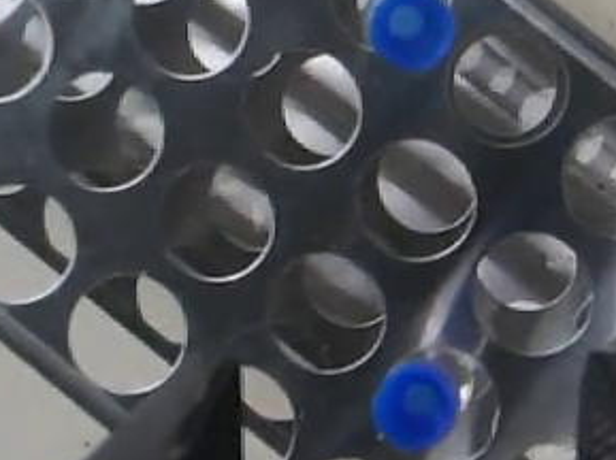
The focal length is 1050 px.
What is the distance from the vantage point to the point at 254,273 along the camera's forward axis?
7.62 inches

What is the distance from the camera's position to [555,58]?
17.5 centimetres

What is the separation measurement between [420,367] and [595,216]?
0.160ft

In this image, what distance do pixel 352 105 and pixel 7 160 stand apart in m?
0.063

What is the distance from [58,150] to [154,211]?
0.82 inches

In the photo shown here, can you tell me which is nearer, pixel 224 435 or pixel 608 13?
pixel 224 435

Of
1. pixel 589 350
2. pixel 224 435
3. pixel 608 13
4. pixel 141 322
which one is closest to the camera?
pixel 224 435

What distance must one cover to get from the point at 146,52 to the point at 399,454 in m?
0.086

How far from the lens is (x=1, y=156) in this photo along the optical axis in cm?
19.6

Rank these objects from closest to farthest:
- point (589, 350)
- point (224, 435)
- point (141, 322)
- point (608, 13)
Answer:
point (224, 435), point (589, 350), point (141, 322), point (608, 13)

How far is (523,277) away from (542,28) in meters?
0.045

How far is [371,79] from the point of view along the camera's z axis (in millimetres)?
183

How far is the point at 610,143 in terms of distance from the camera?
0.591ft

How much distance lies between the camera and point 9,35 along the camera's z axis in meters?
0.197

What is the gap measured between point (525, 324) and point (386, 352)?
0.025 metres

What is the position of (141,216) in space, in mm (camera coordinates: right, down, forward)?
(-30, -3, 194)

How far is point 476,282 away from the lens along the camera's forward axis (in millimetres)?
187

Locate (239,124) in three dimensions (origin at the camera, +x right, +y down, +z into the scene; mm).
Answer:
(-12, -19, 190)

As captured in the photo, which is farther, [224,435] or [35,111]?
[35,111]

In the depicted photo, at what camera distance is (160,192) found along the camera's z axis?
0.193m

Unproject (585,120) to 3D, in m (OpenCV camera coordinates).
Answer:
(0.047, -0.019, 0.176)

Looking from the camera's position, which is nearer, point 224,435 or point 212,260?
point 224,435

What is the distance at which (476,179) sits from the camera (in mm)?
183
